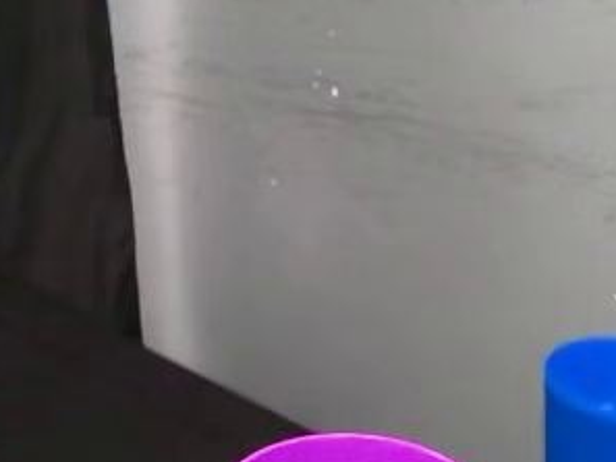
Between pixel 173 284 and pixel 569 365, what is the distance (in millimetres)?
860

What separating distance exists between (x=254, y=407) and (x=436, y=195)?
12.36 inches

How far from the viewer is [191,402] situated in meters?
0.588

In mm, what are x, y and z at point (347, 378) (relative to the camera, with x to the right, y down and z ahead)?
(45, 168, 930)

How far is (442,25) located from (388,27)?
60 millimetres

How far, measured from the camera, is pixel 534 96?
712mm

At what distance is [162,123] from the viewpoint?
41.08 inches

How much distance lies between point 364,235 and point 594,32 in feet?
1.023

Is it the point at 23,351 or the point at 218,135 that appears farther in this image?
the point at 218,135

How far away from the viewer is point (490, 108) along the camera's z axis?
0.741 meters

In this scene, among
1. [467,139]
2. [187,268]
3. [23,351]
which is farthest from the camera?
[187,268]

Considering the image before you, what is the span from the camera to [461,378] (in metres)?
0.827

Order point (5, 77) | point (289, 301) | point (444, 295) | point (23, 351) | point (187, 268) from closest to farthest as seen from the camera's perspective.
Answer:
point (23, 351) < point (444, 295) < point (5, 77) < point (289, 301) < point (187, 268)

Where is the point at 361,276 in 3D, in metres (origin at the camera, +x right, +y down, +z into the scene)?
(0.058, 0.049, 0.882)

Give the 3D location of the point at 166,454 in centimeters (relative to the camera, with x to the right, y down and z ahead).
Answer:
(-9.1, 14.5, 52.3)

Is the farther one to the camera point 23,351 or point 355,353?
point 355,353

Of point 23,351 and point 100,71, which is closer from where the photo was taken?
point 23,351

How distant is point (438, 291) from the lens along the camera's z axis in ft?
2.690

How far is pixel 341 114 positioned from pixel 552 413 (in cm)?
61.6

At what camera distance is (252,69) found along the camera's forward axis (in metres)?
0.923

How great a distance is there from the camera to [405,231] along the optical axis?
0.831 m

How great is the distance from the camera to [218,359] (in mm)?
1079

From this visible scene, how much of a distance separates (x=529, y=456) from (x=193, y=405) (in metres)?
0.376
